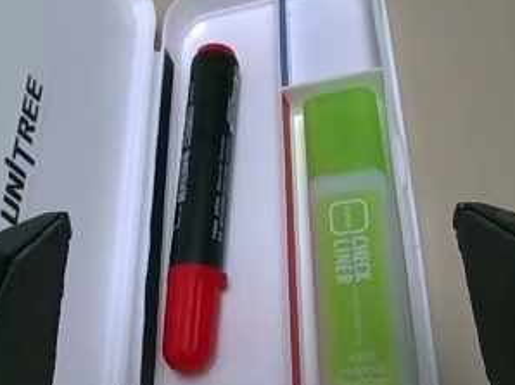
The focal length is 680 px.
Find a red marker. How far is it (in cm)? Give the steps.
Pixel: (196, 277)
Edge pixels: (176, 207), (225, 210)
Size in pixels = sqrt((225 - 176)^2 + (210 - 207)^2) = 49 px
Real size ≈ 1.6 cm
Distance = focal length * real size / size in pixels = 680 * 1.6 / 49 = 22.2 cm
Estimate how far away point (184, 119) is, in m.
0.24
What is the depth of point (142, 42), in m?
0.27
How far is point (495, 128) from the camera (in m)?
0.22
